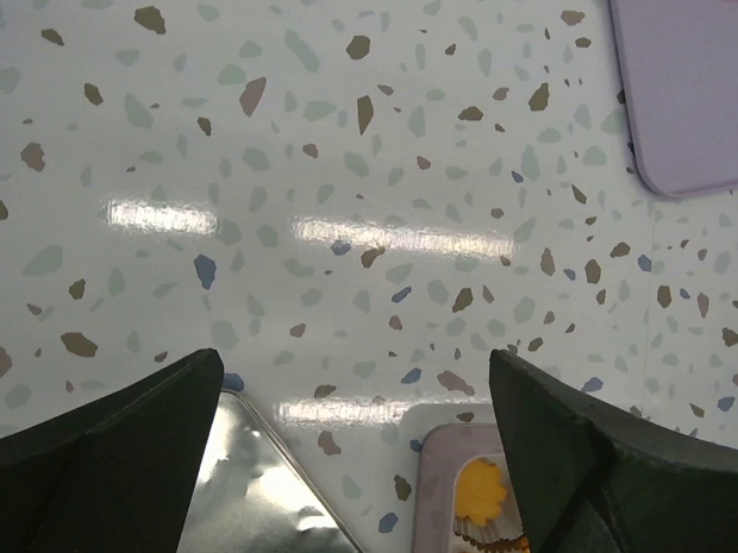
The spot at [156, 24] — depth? I'd estimate 289 mm.
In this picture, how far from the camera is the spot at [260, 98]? Depth: 302 mm.
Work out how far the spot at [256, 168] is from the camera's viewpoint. The depth is 302 mm.
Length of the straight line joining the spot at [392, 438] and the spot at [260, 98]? The distance is about 245 mm.
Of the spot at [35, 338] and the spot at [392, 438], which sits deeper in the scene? the spot at [392, 438]
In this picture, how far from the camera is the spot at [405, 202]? Approximately 323 mm.
